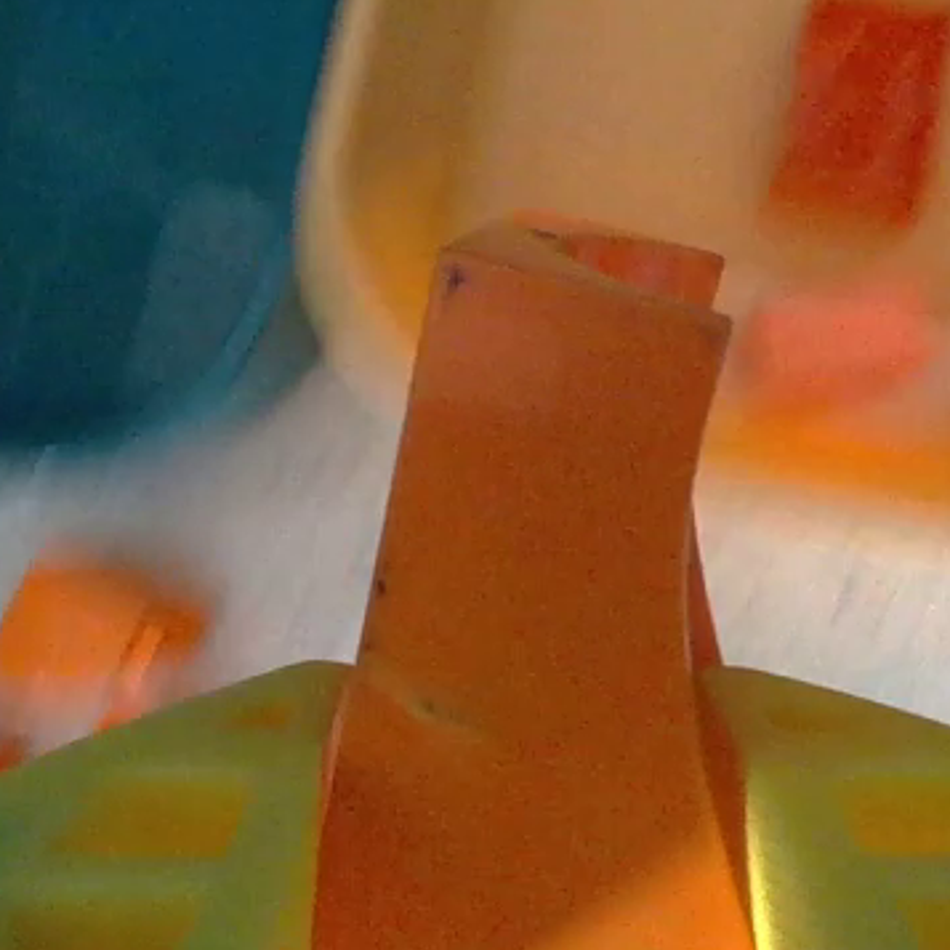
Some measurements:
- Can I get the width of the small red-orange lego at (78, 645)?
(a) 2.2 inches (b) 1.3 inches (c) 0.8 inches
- (b)
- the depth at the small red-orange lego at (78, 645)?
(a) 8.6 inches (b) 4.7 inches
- (a)
